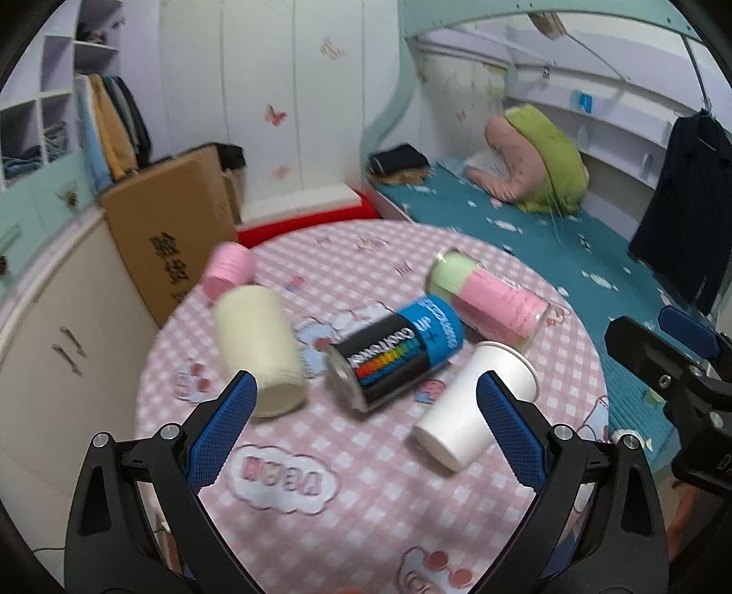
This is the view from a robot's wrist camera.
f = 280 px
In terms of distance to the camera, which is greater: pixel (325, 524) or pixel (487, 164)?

pixel (487, 164)

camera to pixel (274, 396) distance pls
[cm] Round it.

20cm

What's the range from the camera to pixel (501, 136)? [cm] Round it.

125cm

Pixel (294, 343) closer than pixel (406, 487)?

no

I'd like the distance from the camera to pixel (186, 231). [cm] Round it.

84cm

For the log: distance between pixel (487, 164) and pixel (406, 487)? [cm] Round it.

165cm

